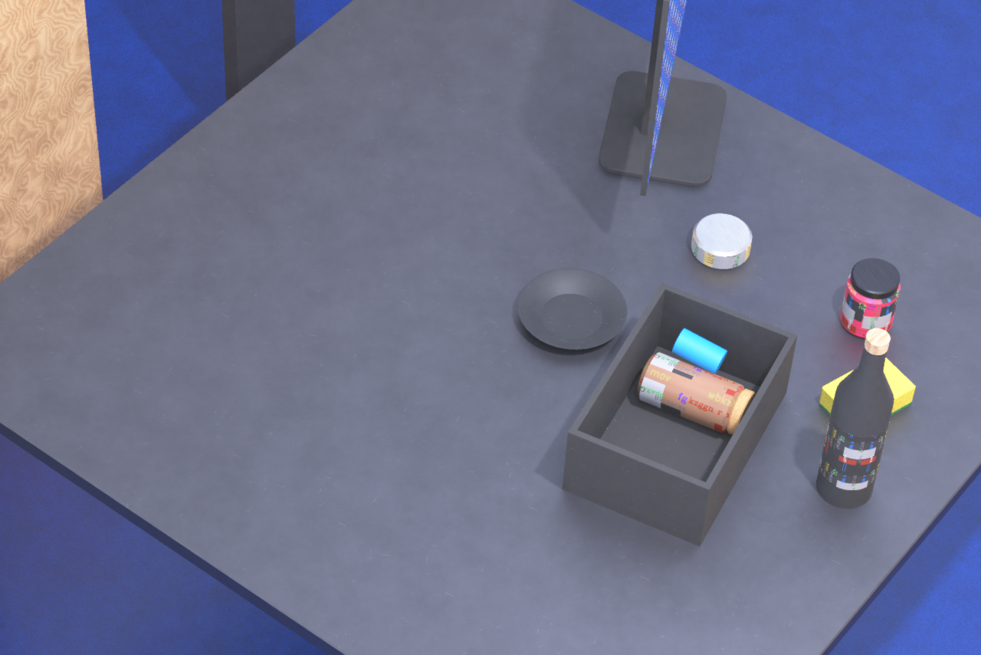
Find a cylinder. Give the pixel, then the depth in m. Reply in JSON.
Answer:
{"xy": [699, 350], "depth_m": 3.598}

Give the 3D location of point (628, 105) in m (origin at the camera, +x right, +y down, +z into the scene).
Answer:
(0.208, -0.335, 4.036)

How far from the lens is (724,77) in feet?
16.941

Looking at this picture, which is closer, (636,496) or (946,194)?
(636,496)

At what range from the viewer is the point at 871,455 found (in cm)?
347.1

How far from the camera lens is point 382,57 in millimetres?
4097

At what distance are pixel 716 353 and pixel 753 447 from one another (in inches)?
5.39

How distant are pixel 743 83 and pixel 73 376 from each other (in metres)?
1.917

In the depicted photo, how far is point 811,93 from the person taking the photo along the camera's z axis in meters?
5.144

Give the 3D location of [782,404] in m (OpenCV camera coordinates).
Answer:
(0.400, 0.106, 3.666)

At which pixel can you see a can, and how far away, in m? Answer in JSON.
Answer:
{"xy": [721, 241], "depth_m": 3.820}

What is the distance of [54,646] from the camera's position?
13.837ft

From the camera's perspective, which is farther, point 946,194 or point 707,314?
point 946,194

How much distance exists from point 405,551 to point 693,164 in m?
0.830

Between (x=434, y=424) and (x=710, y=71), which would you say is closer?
(x=434, y=424)

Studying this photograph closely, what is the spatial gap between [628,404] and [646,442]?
69 mm

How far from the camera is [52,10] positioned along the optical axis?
4295 mm

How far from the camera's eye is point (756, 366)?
3659 millimetres

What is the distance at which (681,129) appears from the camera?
13.144 feet
